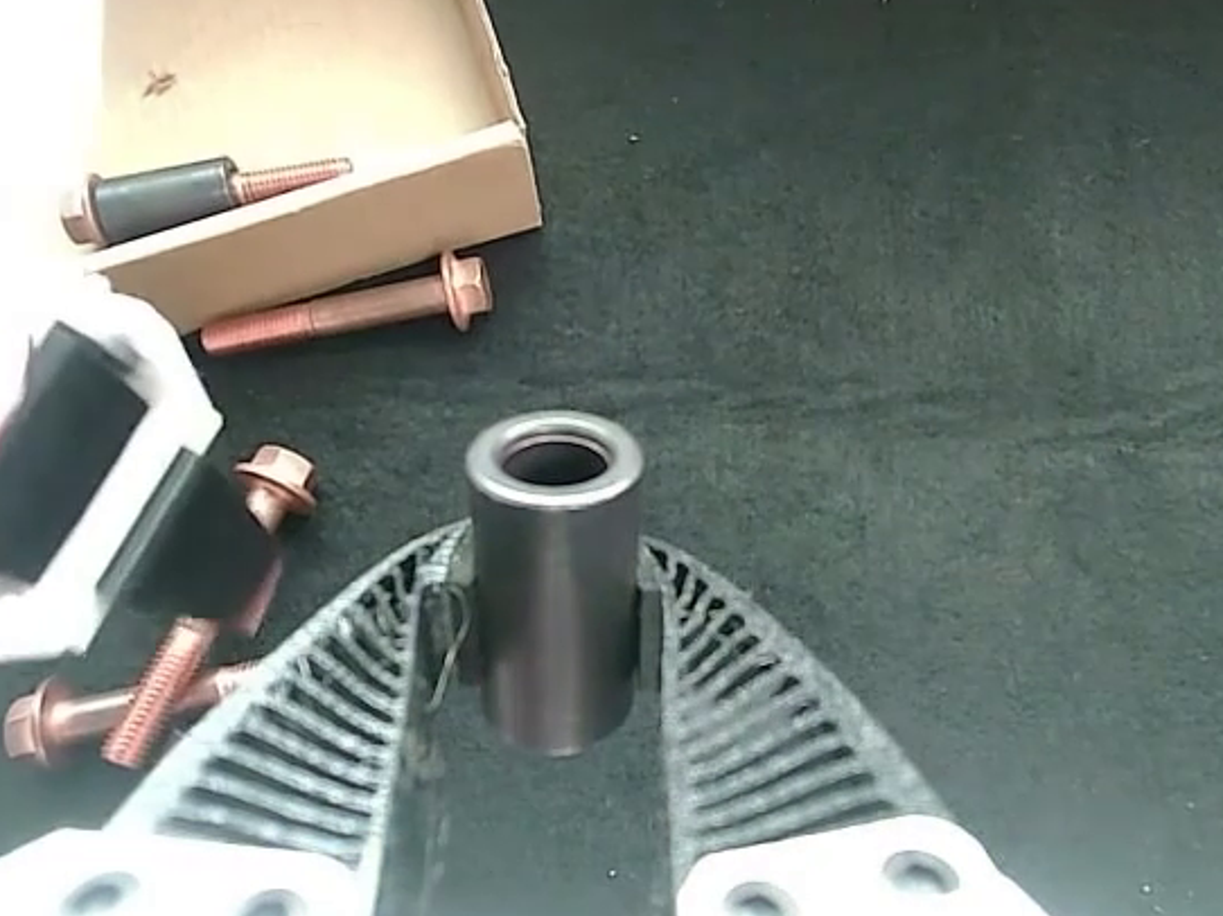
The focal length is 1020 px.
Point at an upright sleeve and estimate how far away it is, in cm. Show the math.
Position in the image: (549, 639)
Endpoints: (474, 583), (637, 583)
Span in pixels = 637 - 474 = 163 px
Actual span ≈ 1.9 cm
Distance from the camera = focal length · actual span / span in pixels = 1020 · 1.9 / 163 = 11.9 cm
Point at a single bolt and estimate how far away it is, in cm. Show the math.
Position in the image: (353, 305)
Endpoints: (242, 314), (488, 287)
Span in pixels = √((488 - 242)² + (314 - 287)²) = 247 px
Actual span ≈ 6.7 cm
Distance from the camera = focal length · actual span / span in pixels = 1020 · 6.7 / 247 = 27.7 cm
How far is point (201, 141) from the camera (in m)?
0.293
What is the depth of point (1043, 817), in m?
0.221
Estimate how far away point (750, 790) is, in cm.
8.7
